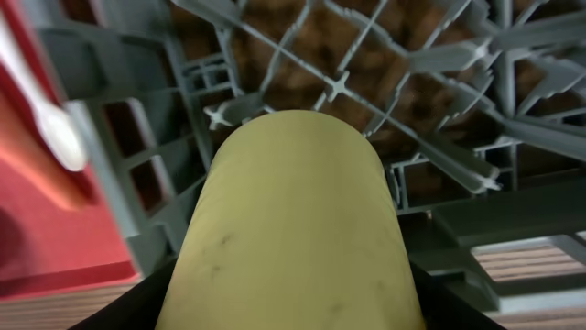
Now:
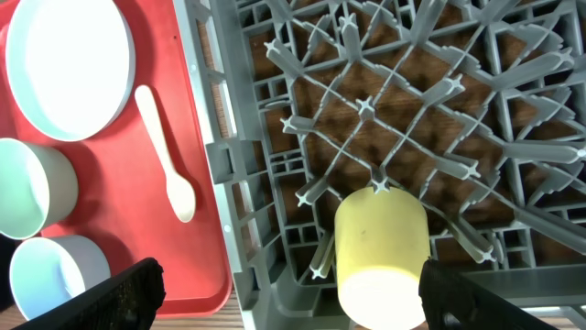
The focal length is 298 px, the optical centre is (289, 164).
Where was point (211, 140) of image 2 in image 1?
[49, 22]
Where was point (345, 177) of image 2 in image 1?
[290, 93]
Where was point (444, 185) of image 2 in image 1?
[415, 97]
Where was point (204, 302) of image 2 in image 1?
[123, 265]
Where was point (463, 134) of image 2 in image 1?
[447, 20]
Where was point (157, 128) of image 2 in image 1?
[1, 32]
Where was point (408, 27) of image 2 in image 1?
out of view
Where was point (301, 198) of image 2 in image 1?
[215, 116]
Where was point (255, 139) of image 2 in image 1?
[150, 38]
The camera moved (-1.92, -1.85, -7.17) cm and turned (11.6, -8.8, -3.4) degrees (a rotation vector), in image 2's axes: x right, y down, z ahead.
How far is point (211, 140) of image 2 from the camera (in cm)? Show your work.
Match in image 1: (49, 22)
Lens distortion: small
Corrected for the turn = (49, 22) rotated by (-11.6, 8.8, 3.4) degrees = (135, 90)
Parallax in x = 135 − 211 = -76 px
Pixels from centre = 135 − 289 = -154 px
Depth = (focal length × move right − pixels from centre × move ahead) / parallax = (298 × (-1.92) − (-154) × (-7.17)) / (-76) = (-572.16 − 1104.18) / (-76) = -1676.34 / (-76) = 22.1 cm
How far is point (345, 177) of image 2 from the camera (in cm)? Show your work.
Match in image 1: (290, 93)
Lens distortion: small
Corrected for the turn = (290, 93) rotated by (-11.6, 8.8, 3.4) degrees = (338, 156)
Parallax in y = 156 − 177 = -21 px
Pixels from centre = 156 − 164 = -8 px
Depth = (focal length × move down − pixels from centre × move ahead) / parallax = (298 × (-1.85) − (-8) × (-7.17)) / (-21) = (-551.3 − 57.36) / (-21) = -608.66 / (-21) = 29.0 cm
